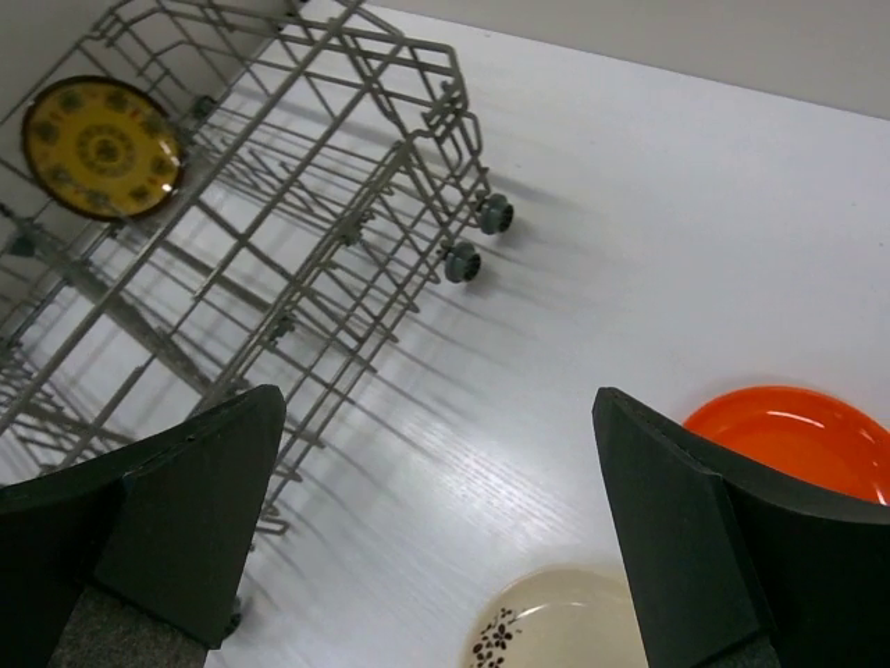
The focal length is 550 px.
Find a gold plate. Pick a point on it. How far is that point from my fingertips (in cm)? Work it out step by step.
Where the fingertips would meet: at (435, 400), depth ≈ 14.9 cm
Gold plate: at (103, 149), depth ≈ 58.3 cm
Forward = object depth − fingertip depth = 58.3 − 14.9 = 43.4 cm
Right of the fingertips ≈ -37.7 cm
Down from the fingertips ≈ -21.4 cm
Straight-line distance = √(forward² + right² + down²) = √(43.4² + (-37.7)² + (-21.4)²) = 61.3 cm
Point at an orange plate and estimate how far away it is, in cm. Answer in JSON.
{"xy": [811, 437], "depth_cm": 35.1}
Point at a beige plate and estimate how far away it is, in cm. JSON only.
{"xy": [566, 618], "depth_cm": 35.0}
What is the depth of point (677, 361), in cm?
40.2
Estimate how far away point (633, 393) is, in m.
0.401
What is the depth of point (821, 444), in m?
0.348
